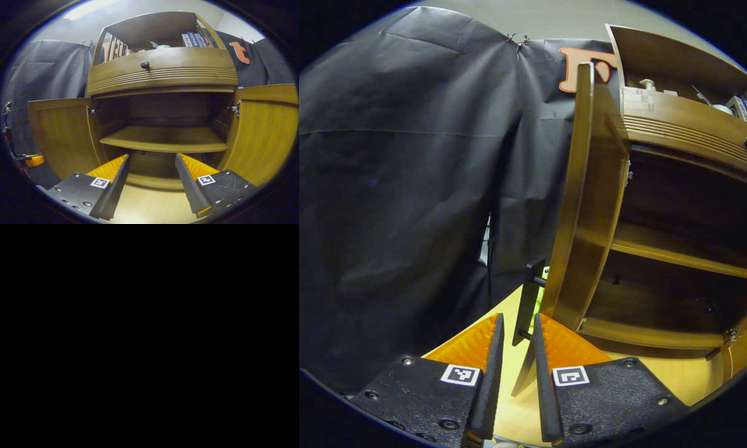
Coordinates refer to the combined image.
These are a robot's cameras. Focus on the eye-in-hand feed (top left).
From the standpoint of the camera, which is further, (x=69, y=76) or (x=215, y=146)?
(x=69, y=76)

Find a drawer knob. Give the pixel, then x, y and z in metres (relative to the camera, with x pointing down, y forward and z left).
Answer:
(145, 65), at (-0.153, 0.261, 0.012)

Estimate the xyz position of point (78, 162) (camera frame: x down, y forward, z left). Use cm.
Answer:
(23.7, 29.4, 30.0)

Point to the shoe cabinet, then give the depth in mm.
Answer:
(162,71), 261 mm

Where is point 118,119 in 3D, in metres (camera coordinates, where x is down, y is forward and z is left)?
(0.047, 0.580, 0.184)

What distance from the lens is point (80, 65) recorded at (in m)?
0.764

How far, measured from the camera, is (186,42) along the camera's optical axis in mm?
415

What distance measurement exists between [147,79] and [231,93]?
0.272 m

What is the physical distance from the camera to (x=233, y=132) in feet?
0.734

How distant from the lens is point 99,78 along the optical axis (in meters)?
0.339

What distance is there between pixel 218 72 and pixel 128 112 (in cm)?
58.9

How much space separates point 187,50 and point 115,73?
0.822 feet

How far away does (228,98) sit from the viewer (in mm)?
263

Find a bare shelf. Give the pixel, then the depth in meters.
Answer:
[164,140], 0.395 meters

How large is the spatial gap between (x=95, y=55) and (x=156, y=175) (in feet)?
2.547

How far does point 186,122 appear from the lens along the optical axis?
59.1cm

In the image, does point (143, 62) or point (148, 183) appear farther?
point (148, 183)

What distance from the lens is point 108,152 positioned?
456 mm

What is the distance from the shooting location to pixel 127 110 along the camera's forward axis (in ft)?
2.197
